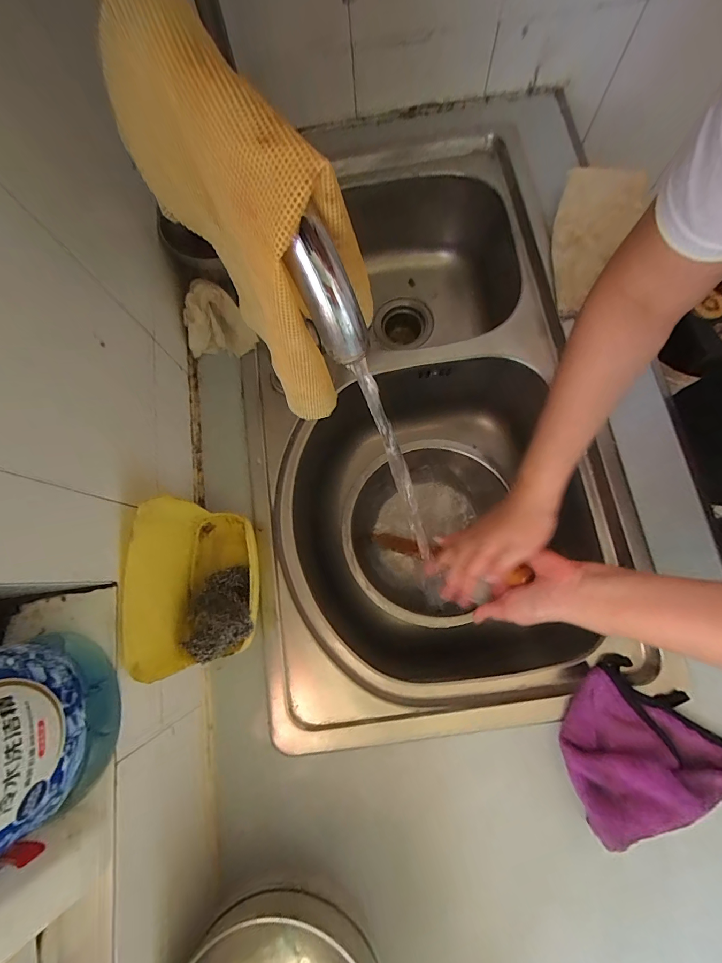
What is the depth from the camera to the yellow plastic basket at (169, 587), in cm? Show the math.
Opposite edges: (163, 495), (163, 679)
True size across the line of sight ≈ 18.4 cm
Size in the image = 679 - 495 = 184 px
Focal length ≈ 400 px
Depth = focal length × true size / size in the image = 400 × 18.4 / 184 = 40.0 cm
